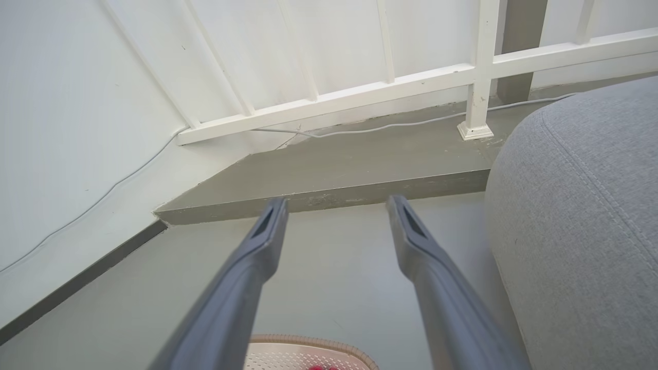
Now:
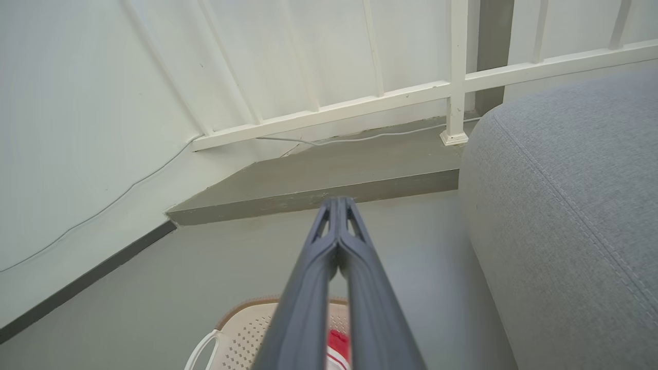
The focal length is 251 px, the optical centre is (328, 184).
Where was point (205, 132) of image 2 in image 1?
[191, 125]
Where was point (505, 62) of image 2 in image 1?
[537, 42]
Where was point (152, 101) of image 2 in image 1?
[129, 91]
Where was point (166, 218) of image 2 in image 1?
[155, 217]
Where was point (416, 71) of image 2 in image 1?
[431, 50]
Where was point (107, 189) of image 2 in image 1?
[87, 191]
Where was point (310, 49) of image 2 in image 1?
[309, 24]
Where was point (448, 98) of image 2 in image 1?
[471, 85]
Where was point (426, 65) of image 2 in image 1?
[444, 43]
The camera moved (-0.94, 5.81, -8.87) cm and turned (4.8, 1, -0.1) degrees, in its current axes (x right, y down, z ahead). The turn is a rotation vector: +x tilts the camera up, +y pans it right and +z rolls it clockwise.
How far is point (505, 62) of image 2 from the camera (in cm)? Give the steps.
In image 1: (537, 42)
Lens distortion: too large to triangulate
Depth ~ 78.5 cm
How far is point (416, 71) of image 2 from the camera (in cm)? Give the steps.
In image 1: (431, 50)
Lens distortion: small
Corrected for the turn = (431, 50) rotated by (-4.8, -1, 0.1) degrees = (422, 77)
Disparity in x = 422 - 416 = 6 px, too small to triangulate
Depth ~ 89.9 cm
